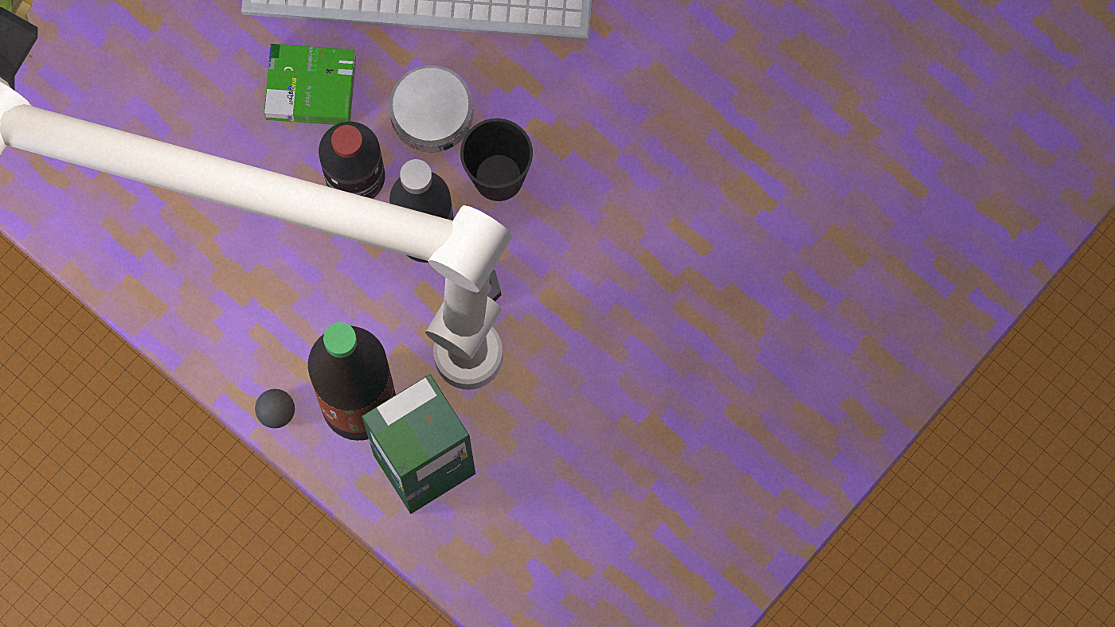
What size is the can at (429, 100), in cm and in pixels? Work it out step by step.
True span ≈ 8.9 cm
Opposite edges: (425, 66), (436, 151)
Span in pixels = √((436 - 425)² + (151 - 66)²) = 86 px
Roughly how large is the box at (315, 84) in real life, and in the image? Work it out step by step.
True span ≈ 8.8 cm
Opposite edges: (266, 81), (353, 87)
Span in pixels = √((353 - 266)² + (87 - 81)²) = 87 px
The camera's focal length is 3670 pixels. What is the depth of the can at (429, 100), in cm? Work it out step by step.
Depth = focal length · true span / span in pixels = 3670 · 8.9 / 86 = 379.8 cm
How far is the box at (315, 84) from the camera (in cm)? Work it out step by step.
Depth = focal length · true span / span in pixels = 3670 · 8.8 / 87 = 371.2 cm
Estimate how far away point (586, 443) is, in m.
3.673
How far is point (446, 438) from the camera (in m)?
3.469
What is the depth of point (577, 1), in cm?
376.0
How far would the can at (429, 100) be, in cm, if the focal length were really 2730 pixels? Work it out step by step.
Depth = focal length · true span / span in pixels = 2730 · 8.9 / 86 = 282.5 cm
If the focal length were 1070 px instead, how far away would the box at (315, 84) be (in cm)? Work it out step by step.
Depth = focal length · true span / span in pixels = 1070 · 8.8 / 87 = 108.2 cm
